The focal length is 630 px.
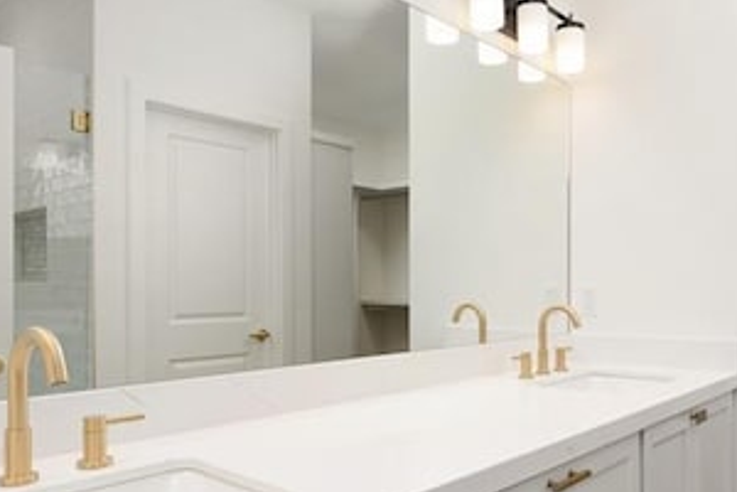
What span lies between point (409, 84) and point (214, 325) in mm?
906

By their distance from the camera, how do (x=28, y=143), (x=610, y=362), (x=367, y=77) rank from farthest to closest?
(x=610, y=362)
(x=367, y=77)
(x=28, y=143)

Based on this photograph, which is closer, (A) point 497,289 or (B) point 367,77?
(B) point 367,77

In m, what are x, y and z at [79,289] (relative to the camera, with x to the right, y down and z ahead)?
(-0.49, 0.08, 1.23)

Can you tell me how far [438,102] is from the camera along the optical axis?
1.97 metres

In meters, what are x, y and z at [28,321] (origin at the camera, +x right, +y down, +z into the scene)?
(-0.55, 0.13, 1.16)

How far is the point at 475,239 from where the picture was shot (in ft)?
6.78

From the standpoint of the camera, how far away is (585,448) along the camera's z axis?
1.14 meters

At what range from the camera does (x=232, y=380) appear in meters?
1.39

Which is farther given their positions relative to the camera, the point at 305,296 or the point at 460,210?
the point at 460,210

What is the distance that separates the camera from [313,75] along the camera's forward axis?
5.28 feet

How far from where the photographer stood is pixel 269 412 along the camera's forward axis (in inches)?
56.4

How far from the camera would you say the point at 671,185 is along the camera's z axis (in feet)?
6.67

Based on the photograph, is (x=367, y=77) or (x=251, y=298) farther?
(x=367, y=77)

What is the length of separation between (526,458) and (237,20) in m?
1.11

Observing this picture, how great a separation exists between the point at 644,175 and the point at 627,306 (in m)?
0.47

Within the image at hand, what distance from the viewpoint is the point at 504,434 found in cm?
117

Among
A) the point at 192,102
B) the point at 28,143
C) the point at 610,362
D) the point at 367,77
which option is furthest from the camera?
the point at 610,362

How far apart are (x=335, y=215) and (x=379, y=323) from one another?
318 mm

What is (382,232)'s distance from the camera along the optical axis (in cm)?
173

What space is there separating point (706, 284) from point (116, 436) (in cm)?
172

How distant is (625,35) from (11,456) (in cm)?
217

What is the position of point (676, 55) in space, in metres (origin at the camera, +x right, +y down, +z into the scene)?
(1.07, -0.65, 2.05)
